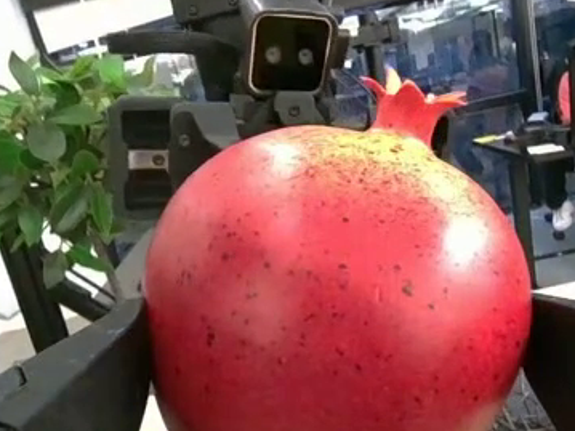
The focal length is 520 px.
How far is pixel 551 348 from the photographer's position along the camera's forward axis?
0.091m

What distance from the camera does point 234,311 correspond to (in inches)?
3.20

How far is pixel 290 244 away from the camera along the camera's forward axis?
0.082 m

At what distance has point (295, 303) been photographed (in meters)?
0.079

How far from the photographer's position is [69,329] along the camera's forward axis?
0.661m

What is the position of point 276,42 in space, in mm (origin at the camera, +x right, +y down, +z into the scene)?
(-5, -82, 249)

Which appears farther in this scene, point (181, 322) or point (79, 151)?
point (79, 151)

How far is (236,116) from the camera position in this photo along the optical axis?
24.5 centimetres

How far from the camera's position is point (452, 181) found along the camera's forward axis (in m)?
0.094

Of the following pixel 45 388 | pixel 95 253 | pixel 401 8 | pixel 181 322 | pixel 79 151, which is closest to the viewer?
pixel 45 388

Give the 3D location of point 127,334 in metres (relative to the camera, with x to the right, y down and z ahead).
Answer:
(-0.027, 0.020, 0.087)

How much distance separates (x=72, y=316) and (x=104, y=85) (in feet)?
1.155

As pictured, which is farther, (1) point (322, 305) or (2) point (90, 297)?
(2) point (90, 297)

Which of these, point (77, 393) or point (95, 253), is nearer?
point (77, 393)

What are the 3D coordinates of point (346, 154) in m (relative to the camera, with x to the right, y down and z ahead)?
(0.010, -0.011, 0.092)

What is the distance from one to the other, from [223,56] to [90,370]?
0.203 metres

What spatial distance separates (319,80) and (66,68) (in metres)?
0.252

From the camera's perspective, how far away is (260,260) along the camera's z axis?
0.082 m

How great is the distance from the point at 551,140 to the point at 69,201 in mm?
2398

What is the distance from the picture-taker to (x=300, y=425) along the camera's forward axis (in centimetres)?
7.9

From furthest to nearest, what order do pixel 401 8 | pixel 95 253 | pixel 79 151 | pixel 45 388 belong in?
pixel 401 8 → pixel 95 253 → pixel 79 151 → pixel 45 388

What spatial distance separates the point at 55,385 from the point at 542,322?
81 millimetres
